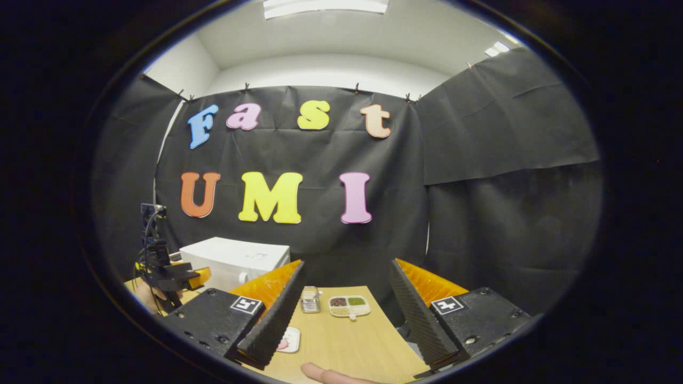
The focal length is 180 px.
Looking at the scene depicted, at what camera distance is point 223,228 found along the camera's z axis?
77.6 cm

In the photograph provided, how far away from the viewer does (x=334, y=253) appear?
86.1 centimetres

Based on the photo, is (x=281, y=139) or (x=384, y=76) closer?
(x=281, y=139)

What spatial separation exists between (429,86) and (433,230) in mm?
1481

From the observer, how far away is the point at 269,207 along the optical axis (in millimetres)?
844

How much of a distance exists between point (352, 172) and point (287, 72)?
1.044 meters

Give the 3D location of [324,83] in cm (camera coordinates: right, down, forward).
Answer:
(-12.6, -91.5, 98.3)

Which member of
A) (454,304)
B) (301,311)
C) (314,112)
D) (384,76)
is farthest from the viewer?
(384,76)

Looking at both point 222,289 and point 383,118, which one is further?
point 383,118

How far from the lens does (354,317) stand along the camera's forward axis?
18.25 inches

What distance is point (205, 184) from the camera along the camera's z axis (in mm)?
771

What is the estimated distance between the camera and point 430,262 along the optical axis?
847mm

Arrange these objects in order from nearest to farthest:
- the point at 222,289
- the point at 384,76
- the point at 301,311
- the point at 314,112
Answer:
1. the point at 222,289
2. the point at 301,311
3. the point at 314,112
4. the point at 384,76

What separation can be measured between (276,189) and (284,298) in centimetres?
84.2

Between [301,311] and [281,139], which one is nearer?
[301,311]

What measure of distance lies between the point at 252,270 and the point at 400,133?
110.1cm

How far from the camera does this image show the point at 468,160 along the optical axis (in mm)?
638

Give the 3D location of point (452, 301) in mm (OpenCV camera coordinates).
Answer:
(61, 66, 61)

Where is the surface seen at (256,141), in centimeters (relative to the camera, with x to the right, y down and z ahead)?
(-49.5, -35.4, 86.4)

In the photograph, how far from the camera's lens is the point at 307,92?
92.5cm

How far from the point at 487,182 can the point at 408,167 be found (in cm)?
50.2

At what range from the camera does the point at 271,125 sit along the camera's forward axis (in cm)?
88.9

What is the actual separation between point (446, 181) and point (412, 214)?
0.297 meters
